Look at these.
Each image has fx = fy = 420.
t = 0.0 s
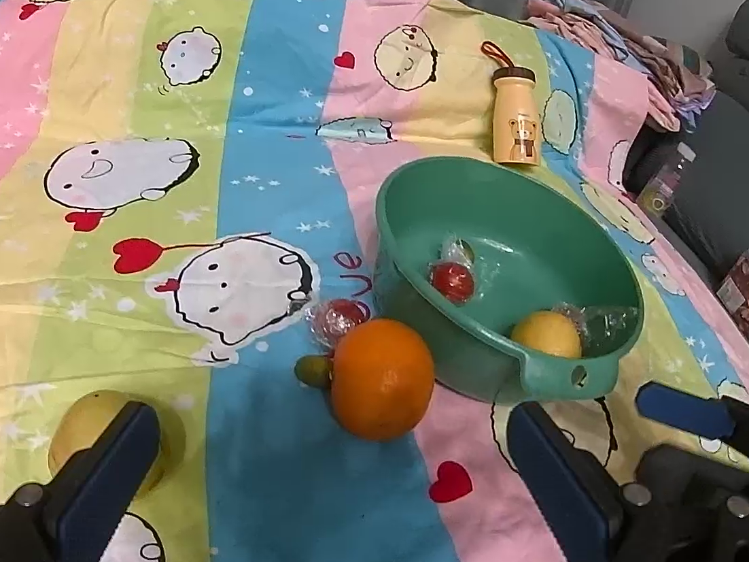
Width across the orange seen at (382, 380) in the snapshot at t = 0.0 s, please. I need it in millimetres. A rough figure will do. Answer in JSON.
{"answer_mm": 53}

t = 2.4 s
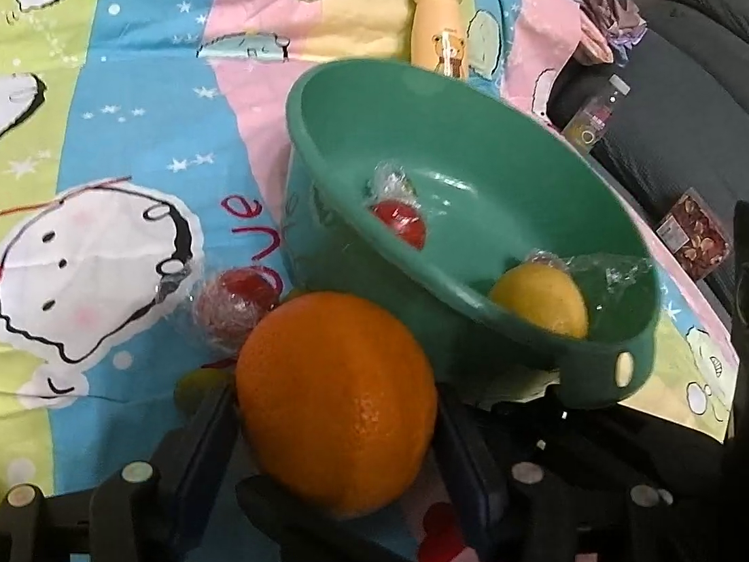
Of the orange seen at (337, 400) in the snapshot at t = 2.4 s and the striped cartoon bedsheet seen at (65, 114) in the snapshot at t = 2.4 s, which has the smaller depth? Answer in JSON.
{"answer": "orange"}

